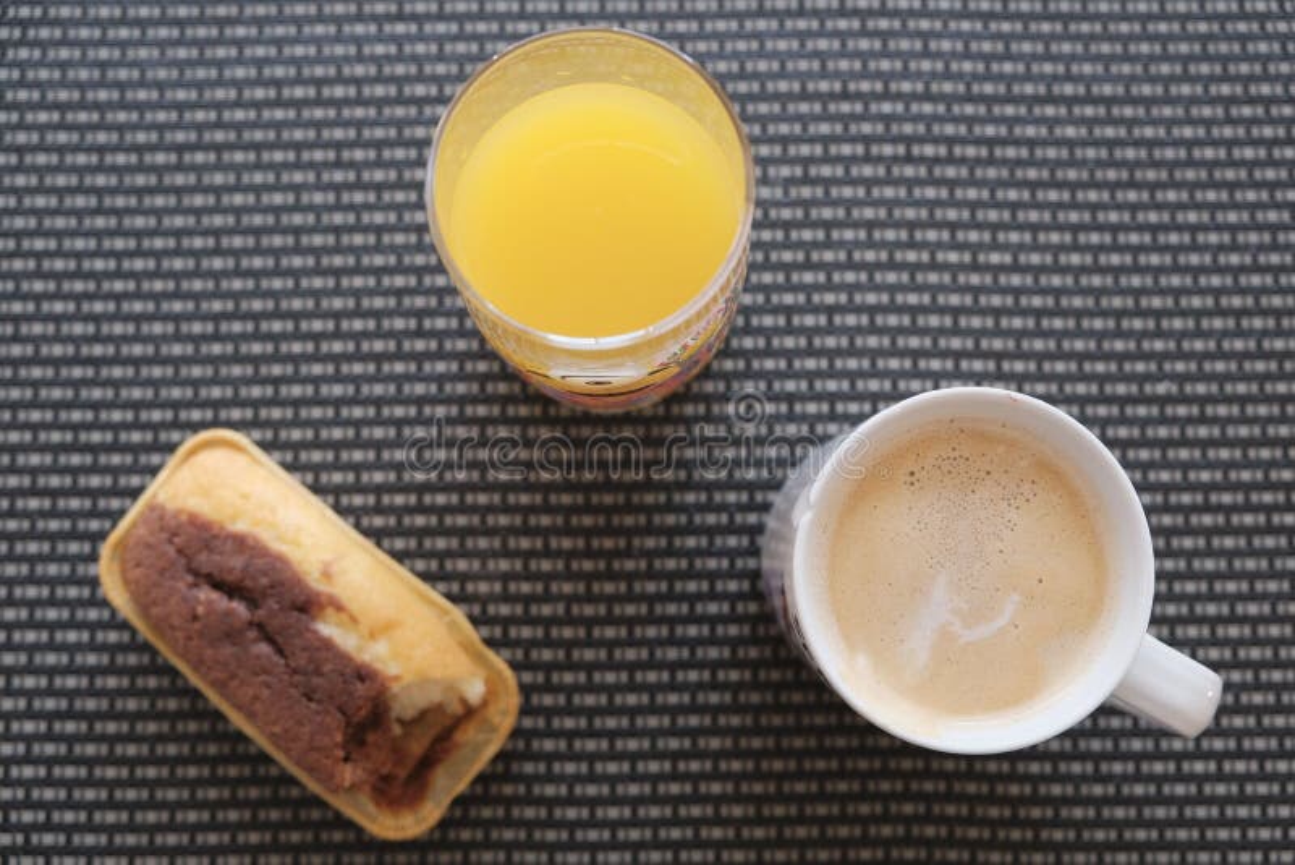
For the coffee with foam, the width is 7 centimeters.
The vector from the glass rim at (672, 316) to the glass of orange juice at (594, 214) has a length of 4 centimeters.
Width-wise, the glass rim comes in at 7 centimeters.
